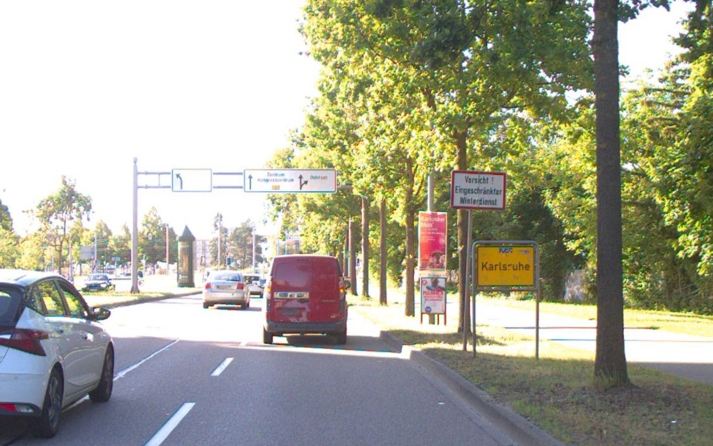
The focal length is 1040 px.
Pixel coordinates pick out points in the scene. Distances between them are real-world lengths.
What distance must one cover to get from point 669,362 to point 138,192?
1725 inches

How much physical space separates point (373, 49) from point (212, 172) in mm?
36792

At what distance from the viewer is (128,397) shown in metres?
12.1

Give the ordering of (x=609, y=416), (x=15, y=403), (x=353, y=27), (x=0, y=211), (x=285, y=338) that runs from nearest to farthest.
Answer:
(x=15, y=403), (x=609, y=416), (x=353, y=27), (x=285, y=338), (x=0, y=211)

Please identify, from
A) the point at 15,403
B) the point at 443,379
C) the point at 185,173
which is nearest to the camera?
the point at 15,403

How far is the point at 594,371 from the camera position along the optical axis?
1400 cm

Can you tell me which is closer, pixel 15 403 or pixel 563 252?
pixel 15 403

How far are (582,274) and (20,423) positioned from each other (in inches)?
1725

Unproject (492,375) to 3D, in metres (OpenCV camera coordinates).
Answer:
(1.66, 1.78, 12.68)

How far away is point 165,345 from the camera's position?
20.2m

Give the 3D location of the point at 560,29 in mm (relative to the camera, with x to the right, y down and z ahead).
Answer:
(3875, -3499, 19901)

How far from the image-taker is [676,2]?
1191 cm

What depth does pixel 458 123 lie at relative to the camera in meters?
18.8

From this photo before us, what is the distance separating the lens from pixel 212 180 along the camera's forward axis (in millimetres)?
55610

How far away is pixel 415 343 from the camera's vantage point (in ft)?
62.0

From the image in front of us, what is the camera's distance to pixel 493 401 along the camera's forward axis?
10745mm

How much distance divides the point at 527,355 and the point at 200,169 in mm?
40995

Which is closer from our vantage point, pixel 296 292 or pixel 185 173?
pixel 296 292

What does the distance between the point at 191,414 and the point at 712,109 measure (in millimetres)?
16379

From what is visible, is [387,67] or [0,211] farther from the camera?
[0,211]

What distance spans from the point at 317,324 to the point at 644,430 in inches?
475

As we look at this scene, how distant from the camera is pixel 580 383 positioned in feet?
37.7

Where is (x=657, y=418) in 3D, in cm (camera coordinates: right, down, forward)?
(275, 170, 944)
